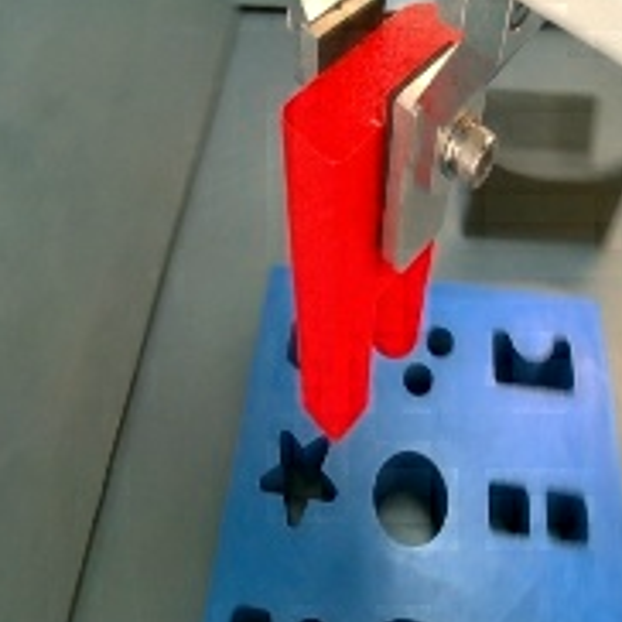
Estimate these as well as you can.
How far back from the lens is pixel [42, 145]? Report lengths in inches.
Around 15.5 in.
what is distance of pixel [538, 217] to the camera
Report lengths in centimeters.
Estimated at 42.2 cm.
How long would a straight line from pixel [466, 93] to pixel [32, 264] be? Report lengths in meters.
Close to 0.341 m.
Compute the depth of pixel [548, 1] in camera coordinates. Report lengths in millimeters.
Close to 72 mm.
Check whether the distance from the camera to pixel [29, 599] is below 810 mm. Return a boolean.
true
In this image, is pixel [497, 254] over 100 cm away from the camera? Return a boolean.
false
